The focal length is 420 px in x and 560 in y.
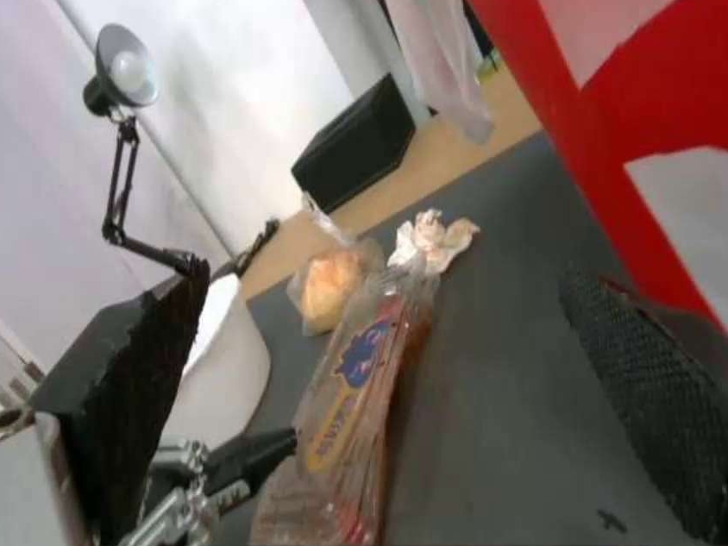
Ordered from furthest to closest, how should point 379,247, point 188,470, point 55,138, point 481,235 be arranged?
point 55,138
point 379,247
point 481,235
point 188,470

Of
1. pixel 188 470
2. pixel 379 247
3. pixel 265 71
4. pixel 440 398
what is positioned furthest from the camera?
pixel 265 71

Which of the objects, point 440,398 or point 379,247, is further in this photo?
point 379,247

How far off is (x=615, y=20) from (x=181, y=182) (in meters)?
1.129

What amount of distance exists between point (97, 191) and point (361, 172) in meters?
0.807

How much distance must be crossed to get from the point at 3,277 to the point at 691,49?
1242 mm

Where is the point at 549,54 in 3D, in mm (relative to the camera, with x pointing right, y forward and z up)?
(59, 136, 53)

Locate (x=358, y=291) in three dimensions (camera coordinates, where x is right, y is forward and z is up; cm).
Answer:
(-0.6, 43.5, -1.5)

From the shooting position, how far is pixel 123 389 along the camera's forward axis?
3.12 inches

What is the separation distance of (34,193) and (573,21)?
126.3 cm

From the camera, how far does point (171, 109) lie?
0.996 metres

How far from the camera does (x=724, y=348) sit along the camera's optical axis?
0.083 metres

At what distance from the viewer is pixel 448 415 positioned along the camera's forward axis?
0.950 ft

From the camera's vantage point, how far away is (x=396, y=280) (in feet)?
1.326

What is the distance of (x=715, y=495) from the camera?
74 millimetres

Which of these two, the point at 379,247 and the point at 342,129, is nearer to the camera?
the point at 379,247

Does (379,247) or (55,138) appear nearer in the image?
(379,247)

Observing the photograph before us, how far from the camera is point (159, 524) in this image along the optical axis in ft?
0.777

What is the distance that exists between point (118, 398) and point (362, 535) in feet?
0.668

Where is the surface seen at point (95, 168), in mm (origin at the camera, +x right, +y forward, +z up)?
(-729, 1106, 213)

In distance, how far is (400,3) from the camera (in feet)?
0.583

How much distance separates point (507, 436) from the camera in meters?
0.252
